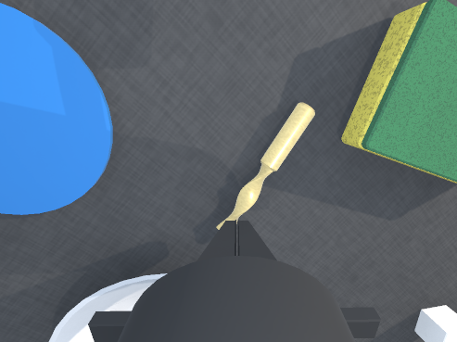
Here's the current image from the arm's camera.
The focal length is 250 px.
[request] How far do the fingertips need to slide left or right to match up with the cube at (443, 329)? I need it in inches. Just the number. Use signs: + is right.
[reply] 7
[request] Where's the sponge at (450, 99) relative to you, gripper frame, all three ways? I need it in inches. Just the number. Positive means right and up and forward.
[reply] 5, 3, 1
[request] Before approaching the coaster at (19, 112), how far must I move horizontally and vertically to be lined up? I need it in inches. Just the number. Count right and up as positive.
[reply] -4, 2
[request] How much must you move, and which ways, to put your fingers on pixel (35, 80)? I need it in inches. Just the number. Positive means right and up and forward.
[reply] -4, 3, 0
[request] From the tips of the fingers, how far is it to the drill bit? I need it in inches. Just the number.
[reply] 2
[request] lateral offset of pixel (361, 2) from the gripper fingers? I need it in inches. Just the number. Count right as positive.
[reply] 3
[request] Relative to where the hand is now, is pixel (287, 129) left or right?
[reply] right
